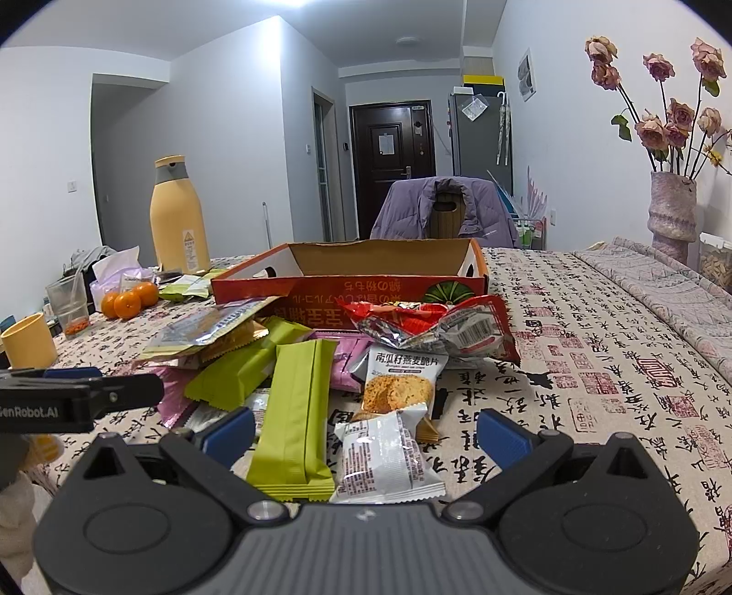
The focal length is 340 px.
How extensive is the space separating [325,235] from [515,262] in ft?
10.992

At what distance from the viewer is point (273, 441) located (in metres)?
0.191

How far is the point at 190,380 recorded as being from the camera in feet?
0.883

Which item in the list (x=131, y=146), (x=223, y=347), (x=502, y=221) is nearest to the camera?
(x=223, y=347)

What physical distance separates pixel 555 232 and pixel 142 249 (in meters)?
4.014

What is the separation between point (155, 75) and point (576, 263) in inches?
153.38

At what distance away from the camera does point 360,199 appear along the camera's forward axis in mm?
4719

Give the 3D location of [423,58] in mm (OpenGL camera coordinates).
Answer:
(746, 3614, -3399)

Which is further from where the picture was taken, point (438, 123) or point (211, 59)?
point (438, 123)

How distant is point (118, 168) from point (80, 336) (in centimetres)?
388.9

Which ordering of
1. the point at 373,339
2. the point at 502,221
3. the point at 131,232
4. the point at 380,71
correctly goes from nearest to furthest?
the point at 373,339 < the point at 502,221 < the point at 131,232 < the point at 380,71

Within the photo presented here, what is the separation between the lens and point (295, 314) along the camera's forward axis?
38.4 centimetres

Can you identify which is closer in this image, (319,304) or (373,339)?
(373,339)

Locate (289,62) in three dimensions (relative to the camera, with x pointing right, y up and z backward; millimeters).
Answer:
(-728, 2507, -2394)

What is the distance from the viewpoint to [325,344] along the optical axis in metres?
0.272

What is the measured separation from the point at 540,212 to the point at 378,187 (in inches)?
122.07

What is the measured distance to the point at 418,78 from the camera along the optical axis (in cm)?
373.0

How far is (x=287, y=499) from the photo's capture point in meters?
0.174

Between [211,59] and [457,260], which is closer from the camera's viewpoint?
[457,260]

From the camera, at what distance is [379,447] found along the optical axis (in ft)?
0.586

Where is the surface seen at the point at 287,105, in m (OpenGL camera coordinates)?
(-0.715, 2.010, -2.502)

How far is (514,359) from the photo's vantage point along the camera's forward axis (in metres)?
0.269

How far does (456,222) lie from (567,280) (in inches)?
32.79
